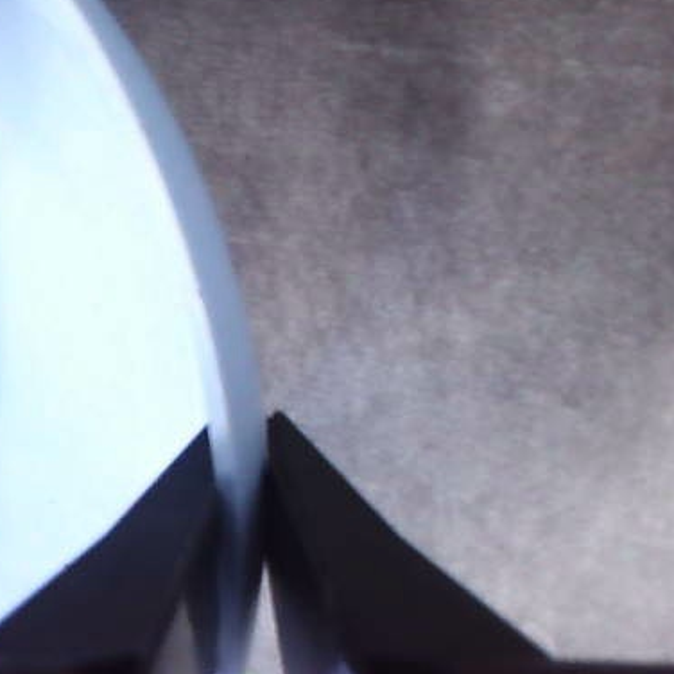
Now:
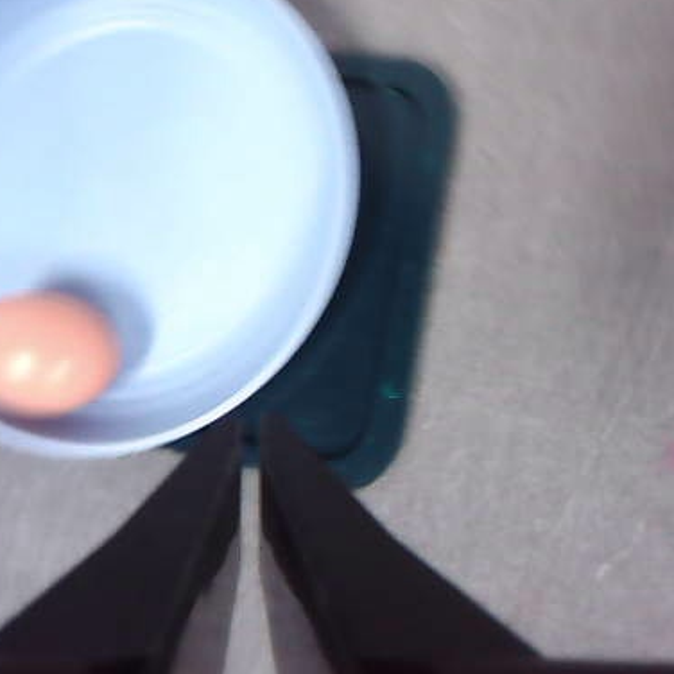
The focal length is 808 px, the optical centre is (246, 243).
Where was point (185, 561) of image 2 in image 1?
on the gripper
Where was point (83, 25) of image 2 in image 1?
out of view
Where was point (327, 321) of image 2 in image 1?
out of view
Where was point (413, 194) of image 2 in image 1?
out of view
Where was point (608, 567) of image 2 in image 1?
out of view
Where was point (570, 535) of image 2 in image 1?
out of view
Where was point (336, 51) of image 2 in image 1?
out of view
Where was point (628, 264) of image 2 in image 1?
out of view
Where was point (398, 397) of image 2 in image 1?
out of view
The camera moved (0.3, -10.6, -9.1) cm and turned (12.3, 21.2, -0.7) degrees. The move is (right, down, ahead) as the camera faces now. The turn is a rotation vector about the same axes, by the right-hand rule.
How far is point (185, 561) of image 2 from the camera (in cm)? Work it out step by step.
In image 1: it moves with the camera, so can't triangulate
Depth: about 7.9 cm
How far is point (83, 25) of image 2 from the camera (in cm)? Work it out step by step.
In image 1: out of view, so can't triangulate
Depth: about 33.9 cm
